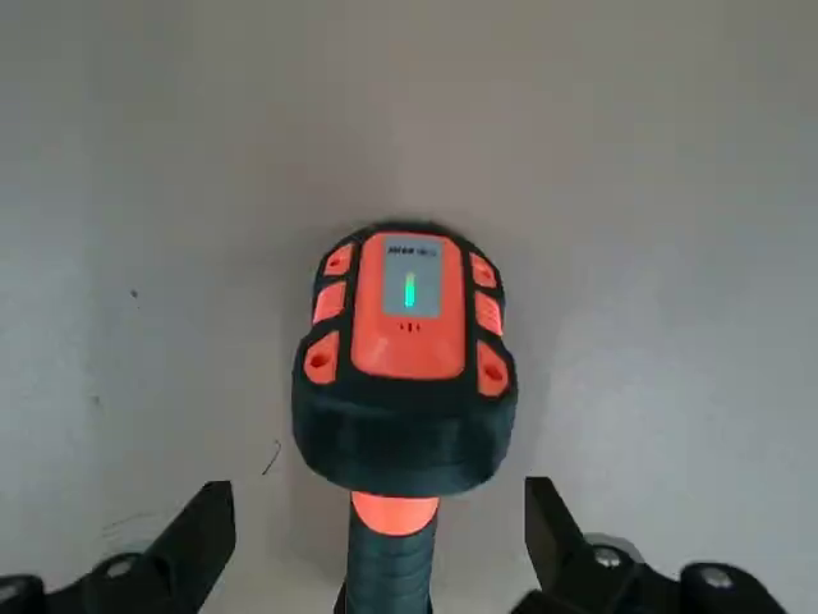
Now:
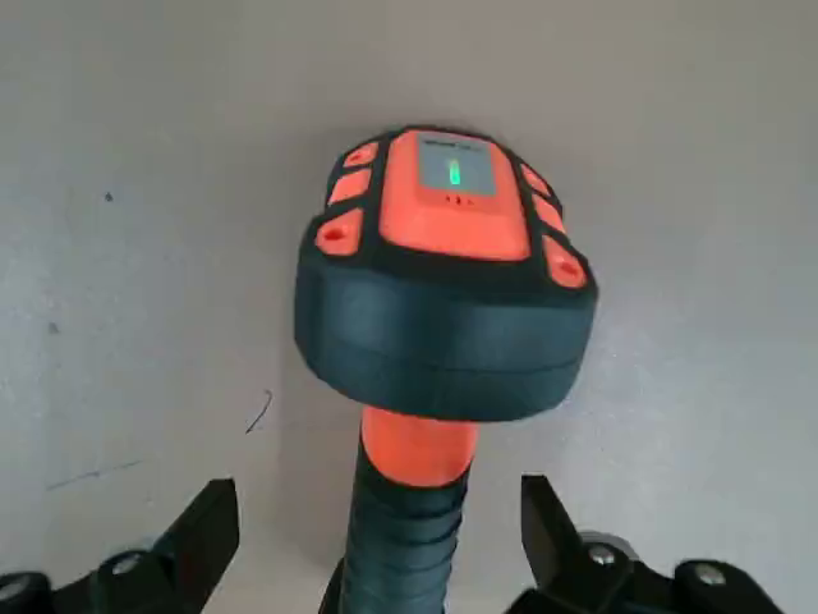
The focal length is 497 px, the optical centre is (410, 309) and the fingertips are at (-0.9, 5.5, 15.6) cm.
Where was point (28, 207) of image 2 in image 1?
[68, 311]
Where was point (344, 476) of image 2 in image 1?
[343, 514]
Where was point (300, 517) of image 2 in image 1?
[310, 541]
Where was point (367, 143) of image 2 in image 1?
[344, 244]
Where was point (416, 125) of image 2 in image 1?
[383, 224]
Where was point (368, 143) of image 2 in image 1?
[345, 244]
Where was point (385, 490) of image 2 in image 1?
[371, 540]
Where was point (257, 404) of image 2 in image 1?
[268, 452]
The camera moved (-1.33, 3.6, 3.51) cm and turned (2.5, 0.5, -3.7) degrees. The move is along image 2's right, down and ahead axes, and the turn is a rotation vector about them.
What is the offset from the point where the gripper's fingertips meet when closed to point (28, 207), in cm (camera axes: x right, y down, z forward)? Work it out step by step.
In image 1: (68, 311)
Lens distortion: small
With the camera's turn undone = (68, 311) rotated by (-2.5, -0.5, 3.7) degrees = (61, 310)
Disparity in y = 310 - 207 = 103 px
Pixels from centre = 310 - 309 = 1 px
Depth = (focal length * move down - pixels from centre * move ahead) / disparity = (497 * 3.6 - 1 * 3.51) / 103 = (1789.2 - 3.51) / 103 = 1785.69 / 103 = 17.3 cm
Right of the camera = (x - centre x) * depth / focal length = (28 - 410) * 17.3 / 497 = -13.3 cm
Down from the camera = (y - centre y) * depth / focal length = (207 - 309) * 17.3 / 497 = -3.6 cm
Offset = (right, down, depth) - fingertips = (-13.3, -3.6, 17.3) - (-0.9, 5.5, 15.6) = (-12.4, -9.1, 1.7) cm
Between the fingers? no
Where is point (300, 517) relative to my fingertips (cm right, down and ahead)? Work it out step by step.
In image 1: (310, 541)
Lens distortion: small
With the camera's turn undone = (310, 541) rotated by (-2.5, -0.5, 3.7) degrees = (287, 561)
Disparity in y = 561 - 517 = 44 px
Pixels from centre = 561 - 309 = 252 px
Depth = (focal length * move down - pixels from centre * move ahead) / disparity = (497 * 3.6 - 252 * 3.51) / 44 = (1789.2 - 884.52) / 44 = 904.68 / 44 = 20.6 cm
Right of the camera = (x - centre x) * depth / focal length = (300 - 410) * 20.6 / 497 = -4.6 cm
Down from the camera = (y - centre y) * depth / focal length = (517 - 309) * 20.6 / 497 = 8.6 cm
Offset = (right, down, depth) - fingertips = (-4.6, 8.6, 20.6) - (-0.9, 5.5, 15.6) = (-3.7, 3.1, 5.0) cm
Between the fingers? no
